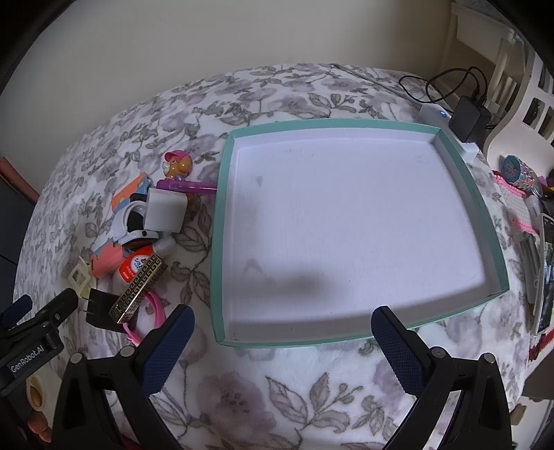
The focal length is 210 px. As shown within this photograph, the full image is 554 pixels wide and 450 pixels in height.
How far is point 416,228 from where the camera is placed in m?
0.184

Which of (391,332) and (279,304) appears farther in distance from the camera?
(279,304)

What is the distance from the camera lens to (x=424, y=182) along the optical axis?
0.203 m

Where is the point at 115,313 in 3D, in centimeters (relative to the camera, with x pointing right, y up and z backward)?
(-15.4, -6.4, -14.6)

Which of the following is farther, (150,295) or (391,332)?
(150,295)

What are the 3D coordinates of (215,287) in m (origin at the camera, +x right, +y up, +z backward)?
(-0.054, -0.035, -0.166)

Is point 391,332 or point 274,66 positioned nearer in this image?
point 391,332

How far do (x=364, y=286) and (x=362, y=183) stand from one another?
0.110 m

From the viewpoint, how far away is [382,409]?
128mm

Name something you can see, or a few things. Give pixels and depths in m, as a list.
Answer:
- teal-rimmed tray (221, 242): 0.184 m
- purple pen (185, 187): 0.204 m

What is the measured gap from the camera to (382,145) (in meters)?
0.229

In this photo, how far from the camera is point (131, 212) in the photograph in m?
0.177

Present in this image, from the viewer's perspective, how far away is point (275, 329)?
6.61 inches

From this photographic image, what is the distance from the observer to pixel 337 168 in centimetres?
22.0

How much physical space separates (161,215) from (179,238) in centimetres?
3.7

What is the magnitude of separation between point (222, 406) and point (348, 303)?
0.147 meters

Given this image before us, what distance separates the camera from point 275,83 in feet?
1.038

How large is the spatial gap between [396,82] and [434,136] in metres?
0.212
